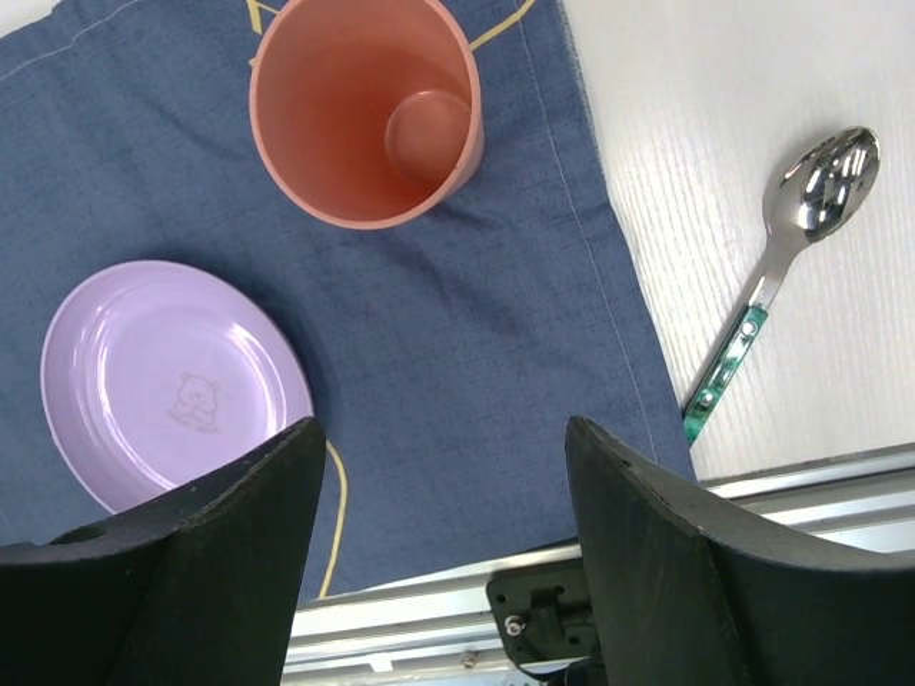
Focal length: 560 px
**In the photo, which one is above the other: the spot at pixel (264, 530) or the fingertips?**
the fingertips

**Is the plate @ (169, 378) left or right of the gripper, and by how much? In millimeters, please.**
left by 196mm

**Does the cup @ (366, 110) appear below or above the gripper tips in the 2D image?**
above

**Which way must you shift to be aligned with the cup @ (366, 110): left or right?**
left

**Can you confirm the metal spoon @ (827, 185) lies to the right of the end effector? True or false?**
true

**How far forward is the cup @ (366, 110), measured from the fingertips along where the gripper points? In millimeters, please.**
201mm

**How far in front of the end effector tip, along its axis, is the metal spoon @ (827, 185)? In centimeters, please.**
15.5cm

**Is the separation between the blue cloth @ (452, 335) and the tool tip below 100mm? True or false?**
false

